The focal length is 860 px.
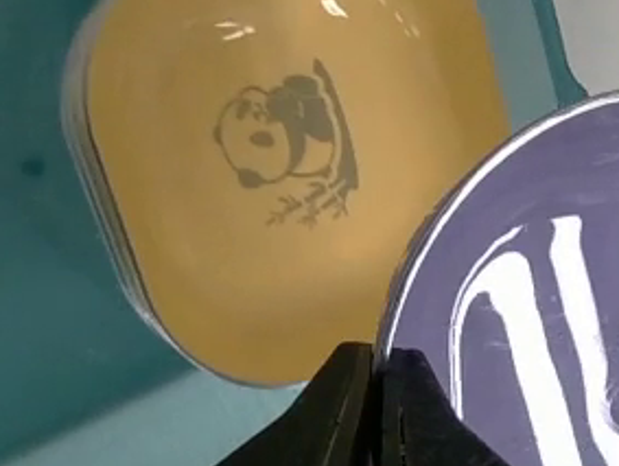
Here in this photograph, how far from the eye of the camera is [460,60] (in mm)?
314

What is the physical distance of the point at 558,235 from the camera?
16.6cm

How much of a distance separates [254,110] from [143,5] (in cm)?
5.6

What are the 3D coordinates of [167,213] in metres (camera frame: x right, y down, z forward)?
(-0.047, -0.006, 0.298)

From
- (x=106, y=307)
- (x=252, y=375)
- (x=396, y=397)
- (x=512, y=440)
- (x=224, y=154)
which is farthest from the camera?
(x=106, y=307)

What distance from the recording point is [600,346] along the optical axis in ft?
0.57

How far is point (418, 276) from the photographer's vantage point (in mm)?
147

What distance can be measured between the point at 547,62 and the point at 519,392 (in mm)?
270

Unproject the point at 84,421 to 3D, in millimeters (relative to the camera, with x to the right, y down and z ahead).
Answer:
(-85, 72, 335)

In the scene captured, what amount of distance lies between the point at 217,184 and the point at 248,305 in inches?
1.71

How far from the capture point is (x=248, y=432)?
14.18 inches

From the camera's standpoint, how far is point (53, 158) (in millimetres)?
322

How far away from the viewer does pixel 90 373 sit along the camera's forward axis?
33.2 centimetres

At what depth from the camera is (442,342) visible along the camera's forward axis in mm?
164

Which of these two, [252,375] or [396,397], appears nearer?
[396,397]

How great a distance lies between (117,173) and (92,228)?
54 millimetres

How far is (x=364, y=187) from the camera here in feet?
1.07

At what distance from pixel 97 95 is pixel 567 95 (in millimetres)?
237

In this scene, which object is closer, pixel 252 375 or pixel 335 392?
pixel 335 392

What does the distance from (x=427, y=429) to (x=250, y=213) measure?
0.712 ft

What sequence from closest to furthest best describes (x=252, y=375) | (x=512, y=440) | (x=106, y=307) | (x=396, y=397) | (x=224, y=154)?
(x=396, y=397) < (x=512, y=440) < (x=252, y=375) < (x=224, y=154) < (x=106, y=307)

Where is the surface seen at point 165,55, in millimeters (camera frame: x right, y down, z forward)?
(-46, -57, 288)
